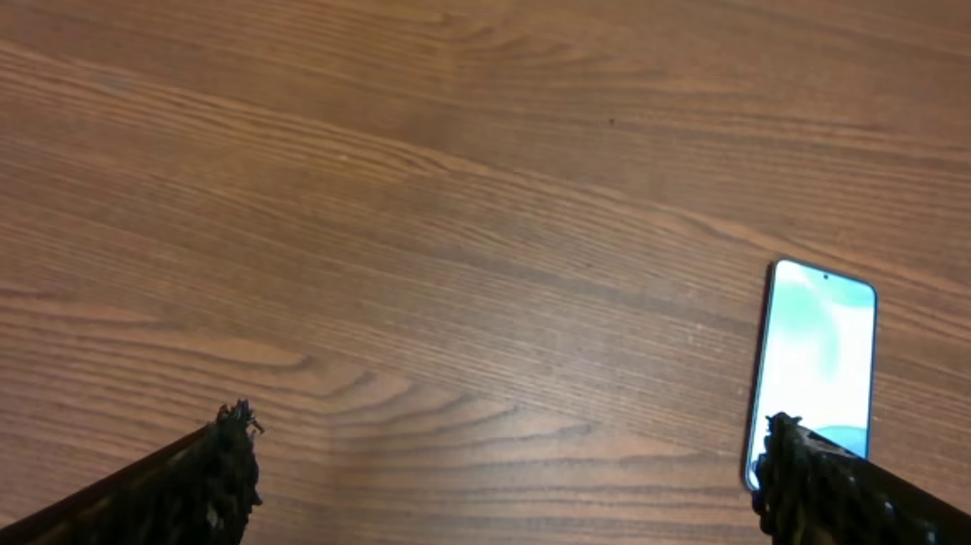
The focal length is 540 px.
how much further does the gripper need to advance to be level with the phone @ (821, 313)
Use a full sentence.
Along the gripper's pointing direction, the phone @ (821, 313) lies ahead of the fingertips by 24.3cm.
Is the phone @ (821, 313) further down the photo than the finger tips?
No.
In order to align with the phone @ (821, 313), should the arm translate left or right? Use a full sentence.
Relative to the gripper, the phone @ (821, 313) is on the right.
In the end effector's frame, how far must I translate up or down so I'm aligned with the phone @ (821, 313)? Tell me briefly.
The gripper should go 12.3cm down.
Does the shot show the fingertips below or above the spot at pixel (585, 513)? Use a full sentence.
In the shot, the fingertips are above the spot at pixel (585, 513).
